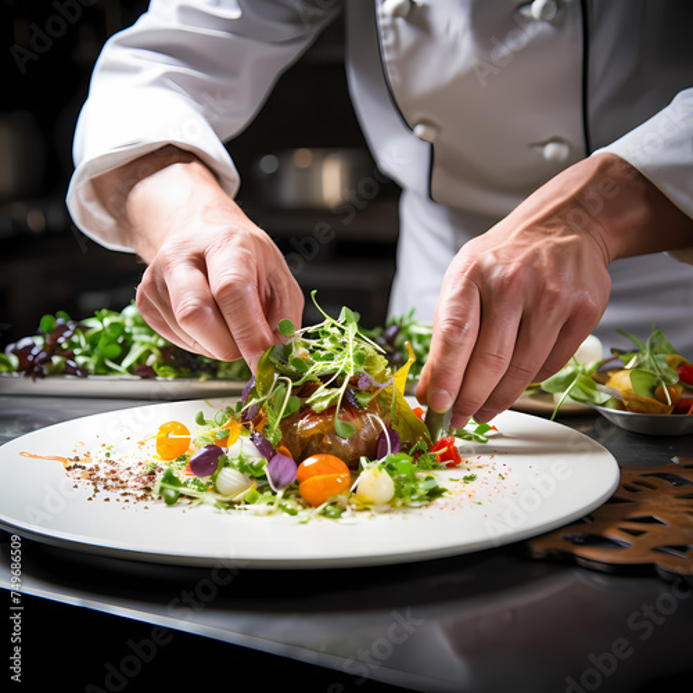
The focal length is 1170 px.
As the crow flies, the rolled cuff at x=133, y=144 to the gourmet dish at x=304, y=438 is 0.26 meters.
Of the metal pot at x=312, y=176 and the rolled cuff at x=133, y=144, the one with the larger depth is the metal pot.
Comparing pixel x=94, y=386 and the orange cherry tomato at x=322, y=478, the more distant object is pixel x=94, y=386.
